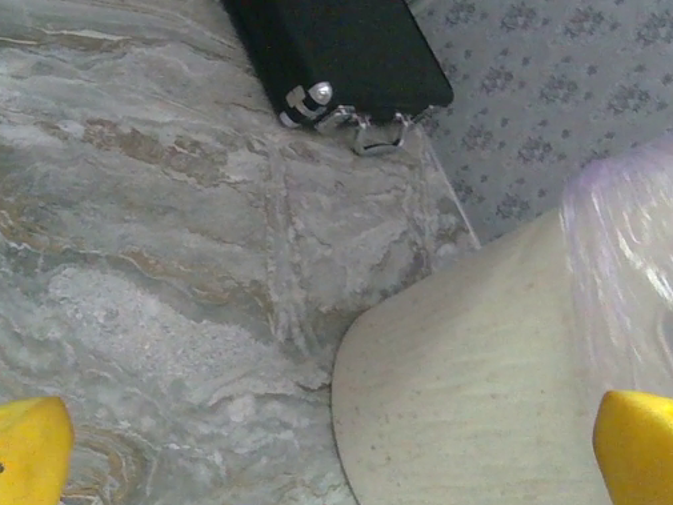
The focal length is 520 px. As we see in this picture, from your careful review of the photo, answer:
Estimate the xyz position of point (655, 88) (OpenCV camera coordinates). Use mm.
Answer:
(389, -200, 634)

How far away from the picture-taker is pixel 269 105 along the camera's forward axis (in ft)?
1.68

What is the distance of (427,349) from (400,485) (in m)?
0.10

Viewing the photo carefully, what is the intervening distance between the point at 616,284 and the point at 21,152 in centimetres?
34.6

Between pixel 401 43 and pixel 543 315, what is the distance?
1.503 ft

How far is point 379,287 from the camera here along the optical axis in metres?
0.52

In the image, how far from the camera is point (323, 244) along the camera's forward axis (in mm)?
490

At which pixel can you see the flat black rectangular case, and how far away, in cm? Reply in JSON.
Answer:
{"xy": [329, 28], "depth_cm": 52.2}

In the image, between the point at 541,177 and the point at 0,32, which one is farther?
the point at 541,177

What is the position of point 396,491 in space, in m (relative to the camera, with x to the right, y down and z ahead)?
(0.040, 0.161, 0.362)

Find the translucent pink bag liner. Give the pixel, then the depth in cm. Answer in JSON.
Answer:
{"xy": [648, 225], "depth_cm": 24.3}

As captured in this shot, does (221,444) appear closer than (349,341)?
Yes

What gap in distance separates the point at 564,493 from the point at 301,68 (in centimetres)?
38.7

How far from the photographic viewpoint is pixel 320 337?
44.0cm

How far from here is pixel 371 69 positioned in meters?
0.55

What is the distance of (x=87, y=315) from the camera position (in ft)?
1.02

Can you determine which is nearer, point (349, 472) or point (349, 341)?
point (349, 472)

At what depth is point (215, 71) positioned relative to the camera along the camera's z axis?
476 mm

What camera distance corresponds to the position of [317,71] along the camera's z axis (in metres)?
0.48
